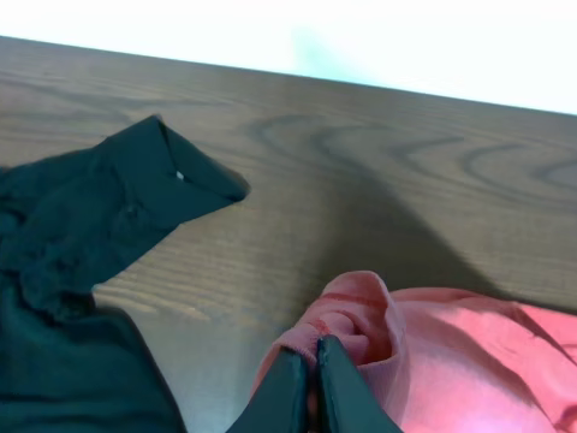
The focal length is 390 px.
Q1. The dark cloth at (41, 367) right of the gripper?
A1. No.

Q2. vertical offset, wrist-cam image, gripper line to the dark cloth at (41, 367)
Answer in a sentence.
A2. On the wrist cam picture, the dark cloth at (41, 367) is away from where the fingers aim, vertically, by 10.0 in down.

